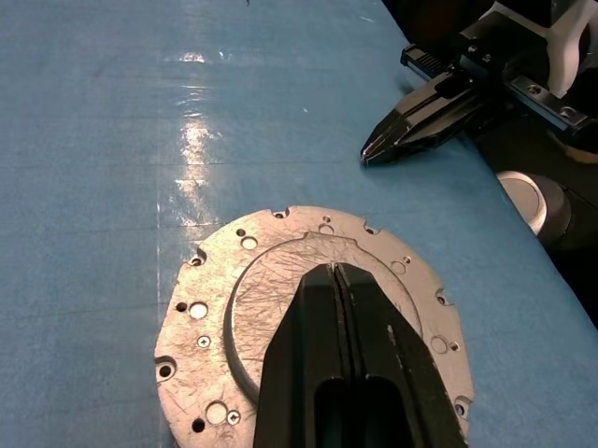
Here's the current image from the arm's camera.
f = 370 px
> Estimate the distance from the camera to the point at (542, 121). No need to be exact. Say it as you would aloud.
eighteen centimetres
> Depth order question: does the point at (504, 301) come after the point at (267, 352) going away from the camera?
yep
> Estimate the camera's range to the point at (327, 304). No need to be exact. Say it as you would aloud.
eight centimetres
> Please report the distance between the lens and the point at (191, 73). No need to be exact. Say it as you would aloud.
twenty-three centimetres
